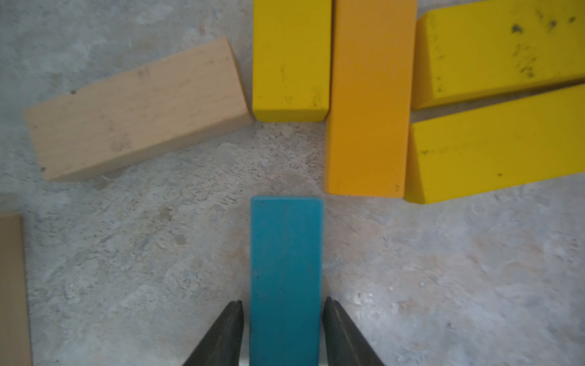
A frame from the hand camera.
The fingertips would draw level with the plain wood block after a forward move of 2.1 cm.
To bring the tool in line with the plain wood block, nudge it left.
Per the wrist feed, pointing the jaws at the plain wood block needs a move up.
